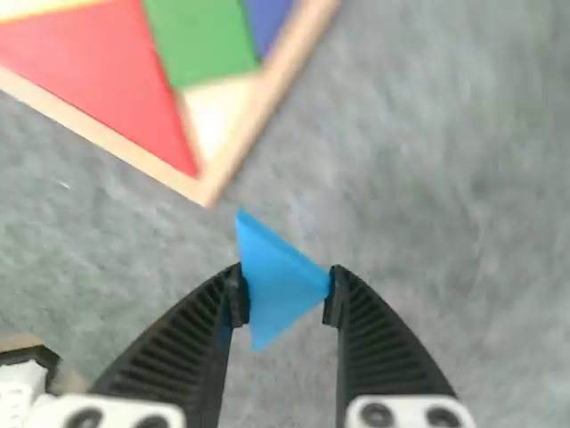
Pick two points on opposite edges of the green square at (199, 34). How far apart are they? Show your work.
True size ≈ 3.8 cm
Opposite edges: (156, 45), (246, 23)
Size in the image = √((246 − 156)² + (45 − 23)²) = 93 px
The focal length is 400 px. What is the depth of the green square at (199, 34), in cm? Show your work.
Depth = focal length × true size / size in the image = 400 × 3.8 / 93 = 16.3 cm
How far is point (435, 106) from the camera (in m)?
0.189
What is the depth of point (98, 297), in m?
0.213
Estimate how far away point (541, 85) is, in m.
0.188
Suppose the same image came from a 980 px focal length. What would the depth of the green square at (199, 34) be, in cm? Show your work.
Depth = focal length × true size / size in the image = 980 × 3.8 / 93 = 40.0 cm
